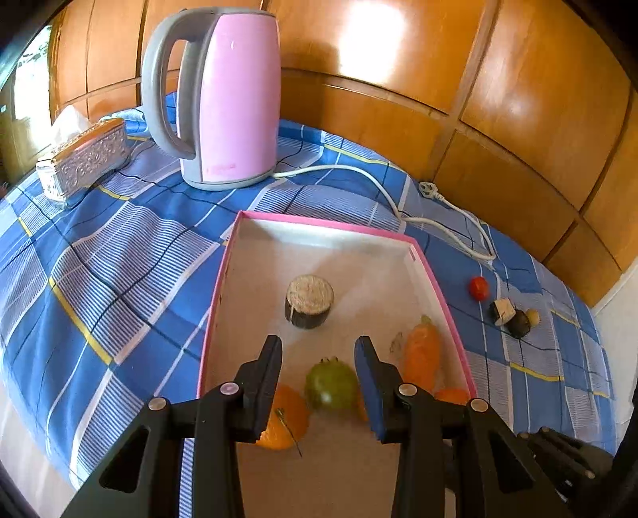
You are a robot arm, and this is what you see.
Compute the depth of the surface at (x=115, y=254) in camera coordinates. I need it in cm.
18.4 centimeters
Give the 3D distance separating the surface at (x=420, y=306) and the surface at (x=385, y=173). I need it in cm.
26.5 centimeters
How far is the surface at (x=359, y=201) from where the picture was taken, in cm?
29.1 centimeters
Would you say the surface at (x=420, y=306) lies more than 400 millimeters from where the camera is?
no
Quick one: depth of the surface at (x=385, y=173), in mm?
385 millimeters
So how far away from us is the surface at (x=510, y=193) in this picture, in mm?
352 millimeters
